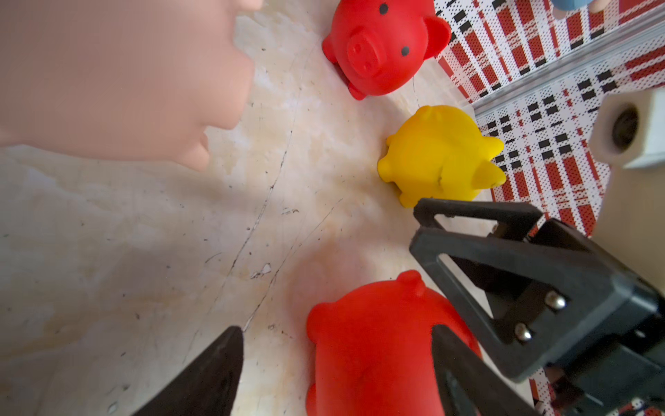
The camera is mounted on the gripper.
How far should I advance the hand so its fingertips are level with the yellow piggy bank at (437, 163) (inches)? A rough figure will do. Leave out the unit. 7
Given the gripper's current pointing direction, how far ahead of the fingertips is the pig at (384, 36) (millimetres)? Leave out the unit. 185
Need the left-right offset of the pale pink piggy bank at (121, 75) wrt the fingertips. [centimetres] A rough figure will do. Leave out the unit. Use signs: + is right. -6
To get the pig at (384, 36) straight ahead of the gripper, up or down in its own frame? up
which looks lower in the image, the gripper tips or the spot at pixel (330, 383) the spot at pixel (330, 383)
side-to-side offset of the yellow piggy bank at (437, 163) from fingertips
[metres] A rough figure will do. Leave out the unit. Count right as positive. +0.10
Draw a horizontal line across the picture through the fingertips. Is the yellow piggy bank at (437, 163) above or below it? above
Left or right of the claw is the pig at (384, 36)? right
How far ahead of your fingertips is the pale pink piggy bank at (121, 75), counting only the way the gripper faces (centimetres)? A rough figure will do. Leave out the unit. 1
